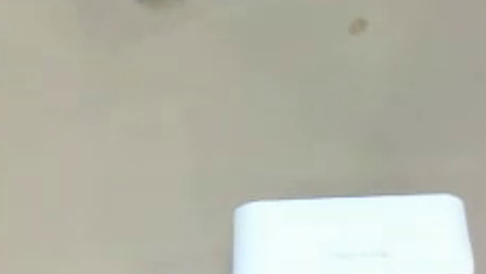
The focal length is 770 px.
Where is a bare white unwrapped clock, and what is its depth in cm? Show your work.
Pixel: (353, 251)
Endpoints: (231, 257), (471, 248)
Apparent span = √((471 − 231)² + (257 − 248)²) = 240 px
Physical span ≈ 13.3 cm
Depth = focal length × physical span / apparent span = 770 × 13.3 / 240 = 42.7 cm
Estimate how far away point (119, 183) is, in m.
0.517
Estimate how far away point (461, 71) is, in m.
0.544
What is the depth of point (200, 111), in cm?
53.9
